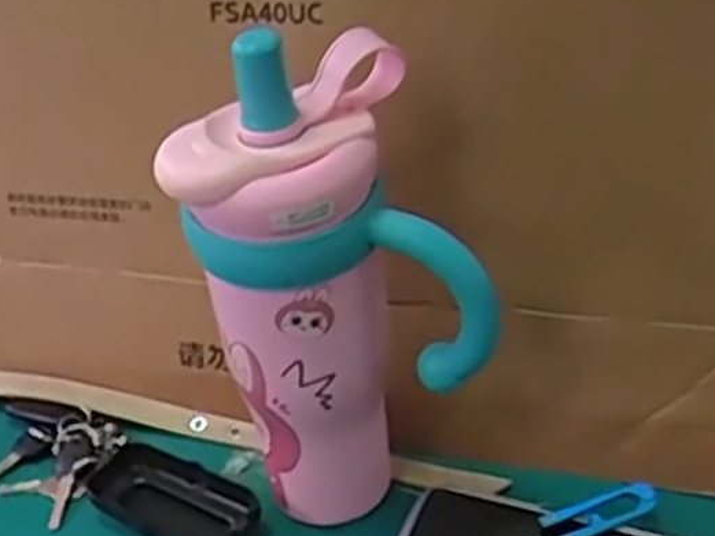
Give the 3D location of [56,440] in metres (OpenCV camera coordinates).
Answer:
(-0.206, 0.119, 0.710)

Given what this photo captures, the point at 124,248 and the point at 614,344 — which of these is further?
the point at 124,248

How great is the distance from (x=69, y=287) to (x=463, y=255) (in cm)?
34.1

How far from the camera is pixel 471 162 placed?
65.7 cm

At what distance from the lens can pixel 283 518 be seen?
645 millimetres

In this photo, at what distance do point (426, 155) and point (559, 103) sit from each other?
145 mm

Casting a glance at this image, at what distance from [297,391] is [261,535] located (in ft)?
0.412

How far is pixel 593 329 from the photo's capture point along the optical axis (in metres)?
0.622

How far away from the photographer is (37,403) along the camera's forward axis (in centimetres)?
73.9

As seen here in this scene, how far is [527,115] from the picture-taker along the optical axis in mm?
586

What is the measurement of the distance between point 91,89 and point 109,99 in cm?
1.4

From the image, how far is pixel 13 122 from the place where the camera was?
0.697 m

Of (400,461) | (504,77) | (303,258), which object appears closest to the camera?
(303,258)

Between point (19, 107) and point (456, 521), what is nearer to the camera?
point (456, 521)

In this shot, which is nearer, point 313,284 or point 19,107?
point 313,284

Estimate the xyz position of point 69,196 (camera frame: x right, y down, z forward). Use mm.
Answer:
(-197, -49, 707)

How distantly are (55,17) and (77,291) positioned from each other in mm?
191

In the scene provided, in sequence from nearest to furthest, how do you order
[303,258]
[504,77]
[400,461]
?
[303,258]
[504,77]
[400,461]

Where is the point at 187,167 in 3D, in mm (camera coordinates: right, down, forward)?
(-80, -47, 489)

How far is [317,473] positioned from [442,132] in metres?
0.225

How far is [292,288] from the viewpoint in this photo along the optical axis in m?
0.513

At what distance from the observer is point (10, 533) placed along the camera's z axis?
65.9cm

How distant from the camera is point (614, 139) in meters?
0.564
